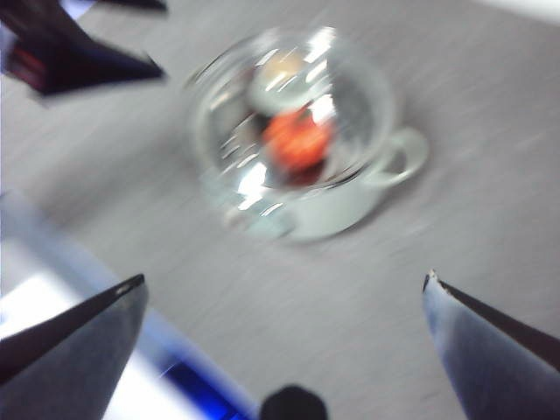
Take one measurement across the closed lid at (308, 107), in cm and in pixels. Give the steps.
Physical span ≈ 23.5 cm
Endpoints: (193, 118), (392, 100)
Span in the image = sqrt((392 - 193)^2 + (118 - 100)^2) = 200 px
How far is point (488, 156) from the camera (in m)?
0.550
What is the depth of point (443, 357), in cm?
11.8
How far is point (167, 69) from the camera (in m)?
0.705
